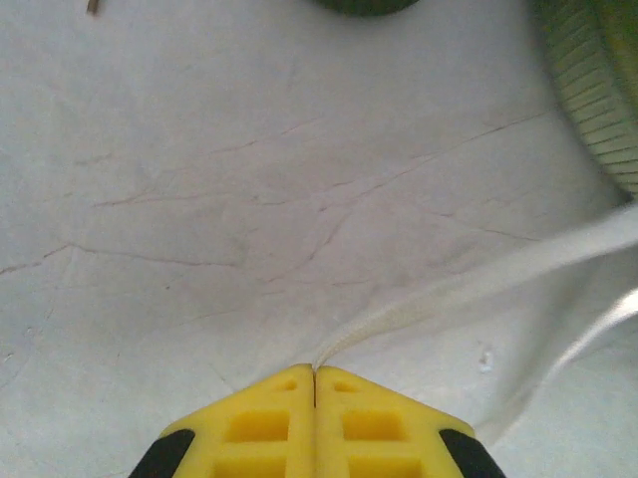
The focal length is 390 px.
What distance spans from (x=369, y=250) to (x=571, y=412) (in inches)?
4.32

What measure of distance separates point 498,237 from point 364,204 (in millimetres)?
56

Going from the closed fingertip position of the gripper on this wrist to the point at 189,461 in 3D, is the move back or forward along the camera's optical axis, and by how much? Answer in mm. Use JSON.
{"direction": "back", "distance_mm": 36}

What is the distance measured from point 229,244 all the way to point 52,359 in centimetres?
7.6

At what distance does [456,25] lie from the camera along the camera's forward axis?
0.15m

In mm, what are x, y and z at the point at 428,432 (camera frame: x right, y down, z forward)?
(19, 31, 63)

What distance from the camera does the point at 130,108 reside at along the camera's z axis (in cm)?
13.9

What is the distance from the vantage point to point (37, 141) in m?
0.14

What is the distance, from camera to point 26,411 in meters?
0.14

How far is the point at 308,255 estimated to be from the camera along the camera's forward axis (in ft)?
0.48

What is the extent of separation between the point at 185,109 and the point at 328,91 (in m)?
0.05

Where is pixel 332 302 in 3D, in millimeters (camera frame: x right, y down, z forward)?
(7, 24, 149)

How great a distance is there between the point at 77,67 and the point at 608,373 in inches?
9.37

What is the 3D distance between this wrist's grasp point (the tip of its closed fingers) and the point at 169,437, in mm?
39

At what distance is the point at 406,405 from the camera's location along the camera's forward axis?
7.1 cm

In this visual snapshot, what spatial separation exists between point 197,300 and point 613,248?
167 mm

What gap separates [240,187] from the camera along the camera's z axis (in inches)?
5.66

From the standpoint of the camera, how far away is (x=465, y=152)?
5.95 inches

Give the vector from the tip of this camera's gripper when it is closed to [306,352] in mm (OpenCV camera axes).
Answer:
(-3, 7, 56)

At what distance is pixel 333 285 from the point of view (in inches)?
5.85

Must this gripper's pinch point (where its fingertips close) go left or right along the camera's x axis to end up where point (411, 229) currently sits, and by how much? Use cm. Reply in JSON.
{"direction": "right", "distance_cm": 3.7}

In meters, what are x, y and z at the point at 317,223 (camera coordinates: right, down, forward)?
(0.002, -0.006, 0.147)
